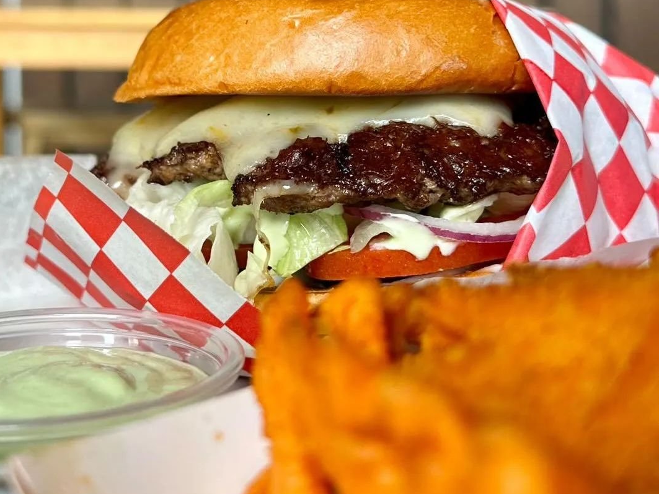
The real-world length of the charred beef patty comes to approximately 10.1 centimeters.
The actual length of the melted white cheese at (287, 124) is close to 10.4 centimeters.
Going straight from the cheeseburger at (331, 131) to the tomato slice at (404, 260) covers 3.9 centimeters.
